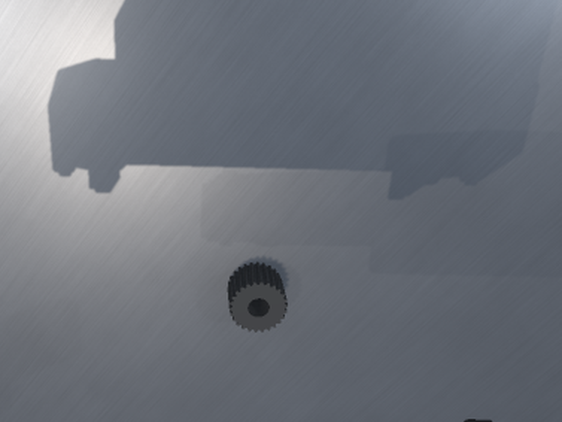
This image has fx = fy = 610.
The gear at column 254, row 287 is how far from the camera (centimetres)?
about 23.0 centimetres
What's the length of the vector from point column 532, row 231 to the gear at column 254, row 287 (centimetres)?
about 11.4 centimetres
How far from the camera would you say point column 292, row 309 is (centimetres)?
about 25.6 centimetres
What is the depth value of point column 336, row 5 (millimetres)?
about 211 millimetres
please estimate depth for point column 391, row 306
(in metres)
about 0.261 metres
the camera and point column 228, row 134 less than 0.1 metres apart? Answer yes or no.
no
